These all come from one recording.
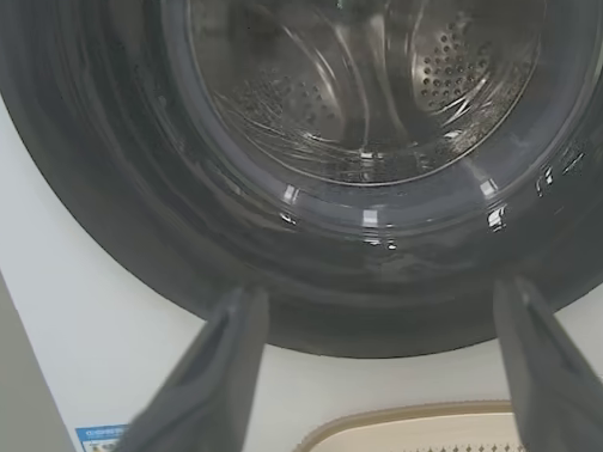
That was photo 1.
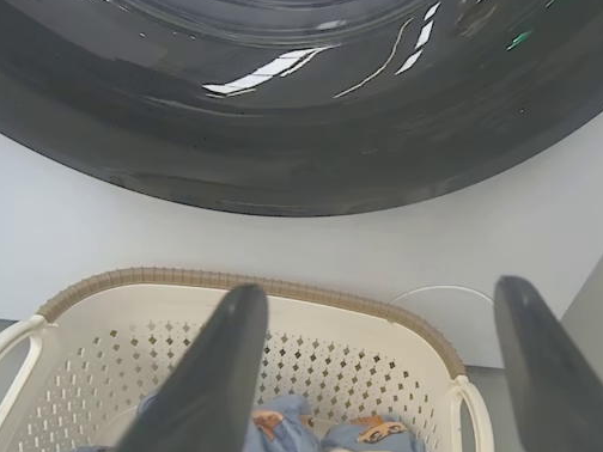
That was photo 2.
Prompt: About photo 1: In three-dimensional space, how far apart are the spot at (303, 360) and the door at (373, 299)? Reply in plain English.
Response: approx 10.8 cm

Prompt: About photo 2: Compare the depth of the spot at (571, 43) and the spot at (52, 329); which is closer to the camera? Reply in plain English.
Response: It's the spot at (571, 43).

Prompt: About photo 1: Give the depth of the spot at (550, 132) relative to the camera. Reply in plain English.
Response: I'd say 43.9 cm.

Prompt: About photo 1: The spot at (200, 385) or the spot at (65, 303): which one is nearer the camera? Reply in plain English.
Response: The spot at (200, 385), it seems.

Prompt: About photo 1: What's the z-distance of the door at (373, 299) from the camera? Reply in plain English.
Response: Maybe 45.7 cm.

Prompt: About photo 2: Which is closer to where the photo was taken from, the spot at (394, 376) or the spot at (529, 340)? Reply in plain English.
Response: That's the spot at (529, 340).

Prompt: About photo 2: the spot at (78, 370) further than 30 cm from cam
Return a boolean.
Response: true

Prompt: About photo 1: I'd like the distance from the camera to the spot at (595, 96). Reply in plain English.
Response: 40.1 cm from the camera.

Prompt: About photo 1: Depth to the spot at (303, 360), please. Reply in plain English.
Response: It's roughly 52.7 cm from the lens.

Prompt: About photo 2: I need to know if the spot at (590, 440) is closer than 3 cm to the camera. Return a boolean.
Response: false

